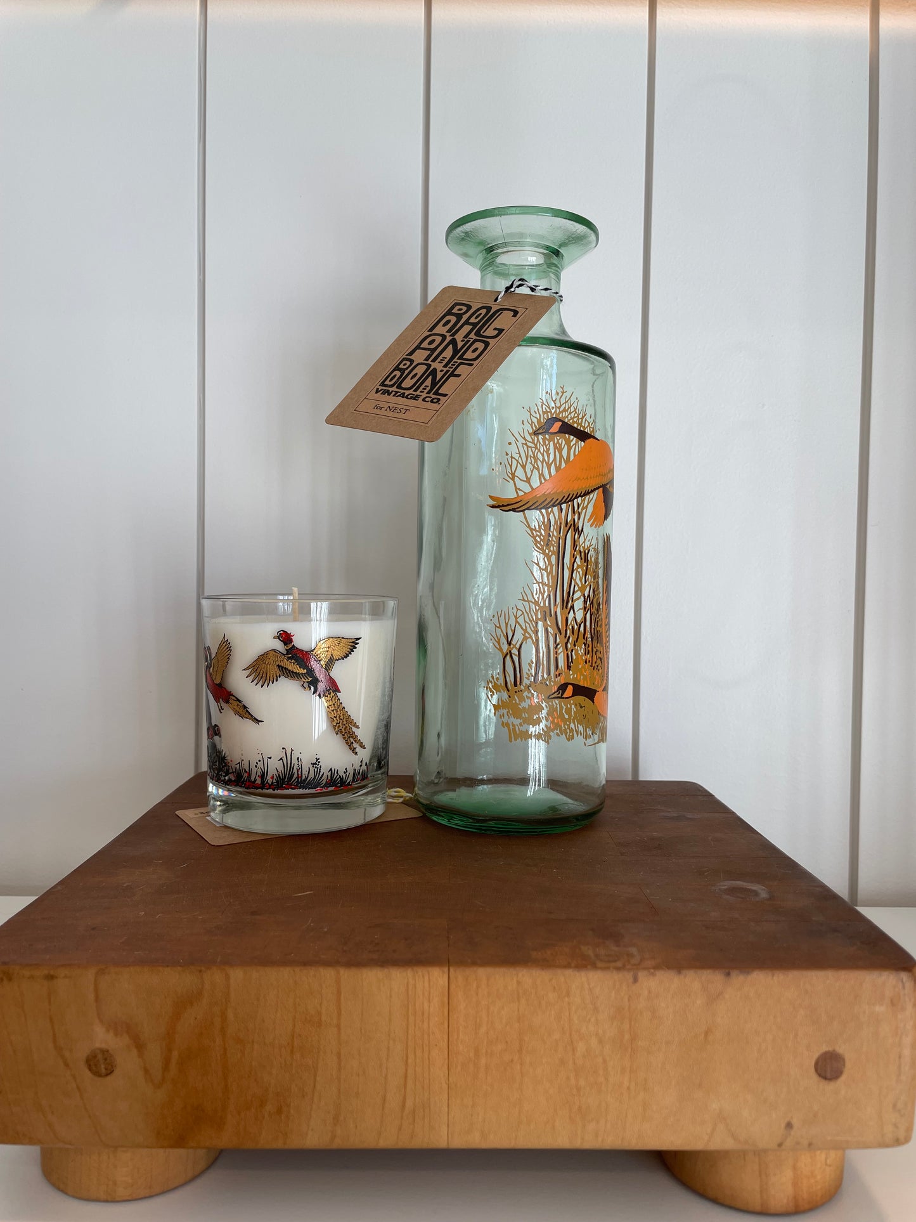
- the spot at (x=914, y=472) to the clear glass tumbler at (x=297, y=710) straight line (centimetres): 36.7
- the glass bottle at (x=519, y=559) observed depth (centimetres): 50.9
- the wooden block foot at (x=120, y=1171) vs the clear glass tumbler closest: wooden block foot
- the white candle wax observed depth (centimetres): 47.0
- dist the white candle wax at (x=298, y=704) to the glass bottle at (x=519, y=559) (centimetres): 11.5
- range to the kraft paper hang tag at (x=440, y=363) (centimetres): 46.7
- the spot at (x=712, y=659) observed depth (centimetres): 63.4
